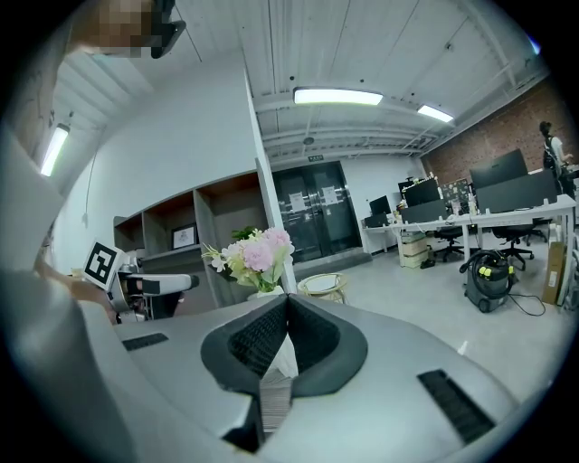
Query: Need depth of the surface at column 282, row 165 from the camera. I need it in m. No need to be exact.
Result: 3.13 m.
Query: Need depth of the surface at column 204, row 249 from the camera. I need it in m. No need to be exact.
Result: 0.43 m.
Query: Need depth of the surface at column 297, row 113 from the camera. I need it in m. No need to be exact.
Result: 1.76 m.
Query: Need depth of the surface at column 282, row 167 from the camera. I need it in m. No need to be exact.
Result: 3.20 m.
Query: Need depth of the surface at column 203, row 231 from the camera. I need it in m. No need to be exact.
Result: 0.45 m.
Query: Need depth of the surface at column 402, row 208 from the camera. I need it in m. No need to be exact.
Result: 1.80 m.
